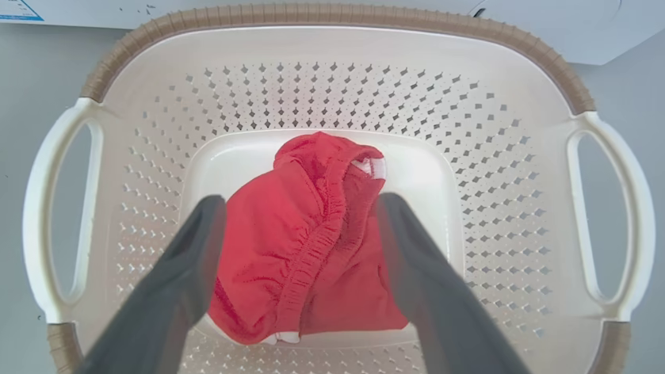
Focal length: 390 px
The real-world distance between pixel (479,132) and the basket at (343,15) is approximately 14.1 centimeters.
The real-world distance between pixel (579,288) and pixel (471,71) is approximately 14.9 centimeters.
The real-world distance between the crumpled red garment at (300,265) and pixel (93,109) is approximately 15.7 centimeters.
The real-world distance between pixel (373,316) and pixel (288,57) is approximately 20.1 centimeters.
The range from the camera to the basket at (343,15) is 23.9 centimeters.
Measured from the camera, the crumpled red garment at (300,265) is 26.3 centimeters away.
